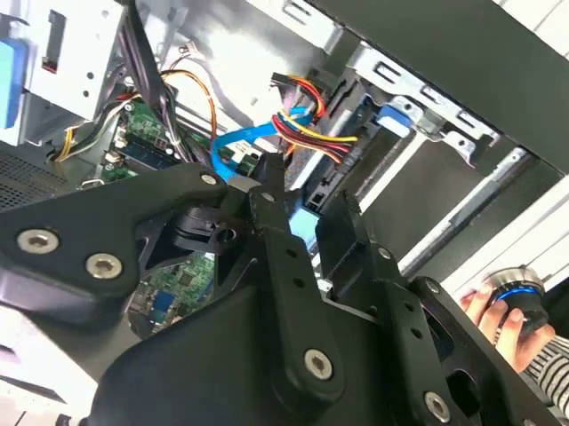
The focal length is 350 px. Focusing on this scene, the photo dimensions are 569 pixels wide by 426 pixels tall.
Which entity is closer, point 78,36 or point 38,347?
point 38,347

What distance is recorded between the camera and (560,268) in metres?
0.42

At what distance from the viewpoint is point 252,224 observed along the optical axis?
10.1cm

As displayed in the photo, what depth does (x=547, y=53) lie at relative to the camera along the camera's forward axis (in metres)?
0.14

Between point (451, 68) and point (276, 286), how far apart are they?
0.13m

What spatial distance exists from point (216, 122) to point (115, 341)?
0.27 metres

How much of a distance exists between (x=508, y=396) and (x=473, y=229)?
0.397ft

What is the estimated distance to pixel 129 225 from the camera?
7.7 cm

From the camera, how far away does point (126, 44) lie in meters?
0.20

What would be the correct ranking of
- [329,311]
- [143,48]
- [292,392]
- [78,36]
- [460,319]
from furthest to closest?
[143,48], [78,36], [460,319], [329,311], [292,392]

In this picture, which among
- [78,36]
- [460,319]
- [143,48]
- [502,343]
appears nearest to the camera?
[460,319]

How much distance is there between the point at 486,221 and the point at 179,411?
0.18 meters

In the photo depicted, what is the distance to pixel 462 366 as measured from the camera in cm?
10.1

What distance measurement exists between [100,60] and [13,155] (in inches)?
9.12

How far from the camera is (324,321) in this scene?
72 millimetres

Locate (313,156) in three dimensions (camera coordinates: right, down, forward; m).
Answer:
(0.018, -0.031, 0.202)

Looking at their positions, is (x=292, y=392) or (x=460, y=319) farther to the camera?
(x=460, y=319)

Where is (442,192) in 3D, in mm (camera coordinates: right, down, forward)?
(105, -13, 232)

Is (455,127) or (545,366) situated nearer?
(455,127)

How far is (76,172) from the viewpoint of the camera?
1.154 feet

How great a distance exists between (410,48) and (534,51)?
0.166 ft

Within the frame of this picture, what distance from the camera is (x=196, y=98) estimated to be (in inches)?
13.01

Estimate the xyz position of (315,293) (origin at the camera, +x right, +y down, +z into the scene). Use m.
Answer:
(0.007, 0.018, 0.079)
